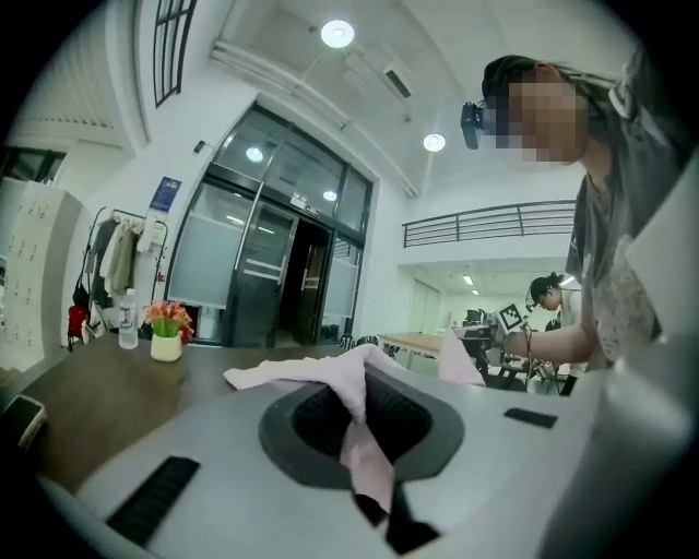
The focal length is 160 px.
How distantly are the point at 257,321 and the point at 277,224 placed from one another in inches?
65.92

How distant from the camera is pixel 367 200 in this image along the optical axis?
13.943ft

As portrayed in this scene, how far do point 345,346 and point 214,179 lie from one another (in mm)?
3733

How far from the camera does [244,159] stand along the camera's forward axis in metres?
2.177

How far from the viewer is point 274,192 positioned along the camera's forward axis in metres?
2.476

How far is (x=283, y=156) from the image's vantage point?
8.723 ft

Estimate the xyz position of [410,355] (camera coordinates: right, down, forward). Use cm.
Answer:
(89.1, 115.7, 236.6)

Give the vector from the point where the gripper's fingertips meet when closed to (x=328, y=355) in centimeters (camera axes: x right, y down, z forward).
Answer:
(-14.0, 34.7, 72.9)

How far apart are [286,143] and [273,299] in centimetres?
313.1

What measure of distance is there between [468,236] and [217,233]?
16.494 feet

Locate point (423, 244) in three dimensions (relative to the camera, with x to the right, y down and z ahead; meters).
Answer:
(1.924, -1.017, 4.254)

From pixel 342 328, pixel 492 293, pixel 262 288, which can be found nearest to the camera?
pixel 262 288

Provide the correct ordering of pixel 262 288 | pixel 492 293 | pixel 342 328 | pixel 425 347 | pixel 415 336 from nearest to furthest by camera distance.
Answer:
pixel 425 347 < pixel 415 336 < pixel 262 288 < pixel 342 328 < pixel 492 293

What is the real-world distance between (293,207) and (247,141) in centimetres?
160.9

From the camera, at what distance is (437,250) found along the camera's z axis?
3839 mm

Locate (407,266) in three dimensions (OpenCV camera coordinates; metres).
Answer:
(1.690, -0.436, 4.906)

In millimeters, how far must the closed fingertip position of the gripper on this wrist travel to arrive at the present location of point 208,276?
2795

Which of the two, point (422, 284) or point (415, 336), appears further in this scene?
point (422, 284)

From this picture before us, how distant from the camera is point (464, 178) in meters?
3.700

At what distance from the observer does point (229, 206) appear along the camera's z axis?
210.2 centimetres

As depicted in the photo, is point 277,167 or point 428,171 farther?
point 428,171

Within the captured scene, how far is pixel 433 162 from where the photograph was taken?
12.780 ft

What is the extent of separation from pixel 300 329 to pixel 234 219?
2415 mm

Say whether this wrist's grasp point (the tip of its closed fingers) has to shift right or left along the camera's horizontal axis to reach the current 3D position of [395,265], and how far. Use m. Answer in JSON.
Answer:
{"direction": "right", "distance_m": 1.201}

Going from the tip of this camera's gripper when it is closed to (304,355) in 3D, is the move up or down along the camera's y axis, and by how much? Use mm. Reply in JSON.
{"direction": "down", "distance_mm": 321}

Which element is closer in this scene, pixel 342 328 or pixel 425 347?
pixel 425 347

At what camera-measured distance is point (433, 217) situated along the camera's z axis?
4168 millimetres
